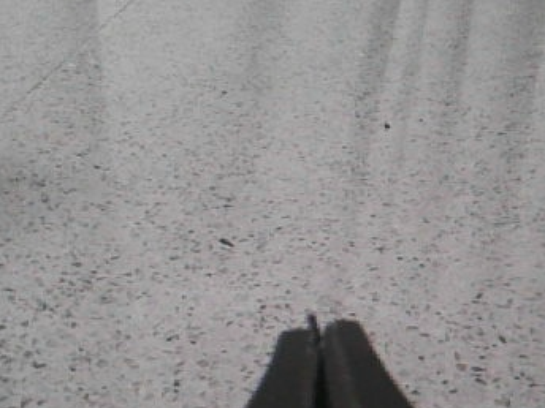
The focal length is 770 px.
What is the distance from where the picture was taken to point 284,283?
258 millimetres

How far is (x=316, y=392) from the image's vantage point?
92mm

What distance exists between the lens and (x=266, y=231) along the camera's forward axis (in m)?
0.286

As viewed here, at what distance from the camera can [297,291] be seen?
0.835ft

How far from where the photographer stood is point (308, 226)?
289mm

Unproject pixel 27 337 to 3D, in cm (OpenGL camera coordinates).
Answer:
(-7.2, -3.9, -23.7)

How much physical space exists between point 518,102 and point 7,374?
0.278m

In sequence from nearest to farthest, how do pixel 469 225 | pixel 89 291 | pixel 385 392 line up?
pixel 385 392 → pixel 89 291 → pixel 469 225

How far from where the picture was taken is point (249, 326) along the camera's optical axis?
0.240 m

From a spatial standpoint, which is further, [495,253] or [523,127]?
[523,127]

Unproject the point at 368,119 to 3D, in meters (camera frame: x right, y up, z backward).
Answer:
(0.046, 0.041, -0.371)

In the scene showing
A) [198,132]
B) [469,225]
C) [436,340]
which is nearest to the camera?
[436,340]

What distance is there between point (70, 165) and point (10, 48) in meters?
0.157

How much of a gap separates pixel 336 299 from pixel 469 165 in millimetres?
113

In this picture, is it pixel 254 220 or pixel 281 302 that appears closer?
pixel 281 302

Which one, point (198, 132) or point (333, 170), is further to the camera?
point (198, 132)

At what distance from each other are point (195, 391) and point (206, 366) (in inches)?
0.40

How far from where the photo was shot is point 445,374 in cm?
22.1

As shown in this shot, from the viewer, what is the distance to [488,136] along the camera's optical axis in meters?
0.355

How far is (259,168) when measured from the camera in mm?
328

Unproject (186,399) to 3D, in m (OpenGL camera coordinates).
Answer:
(-0.023, -0.053, -0.215)

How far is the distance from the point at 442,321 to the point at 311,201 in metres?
0.083
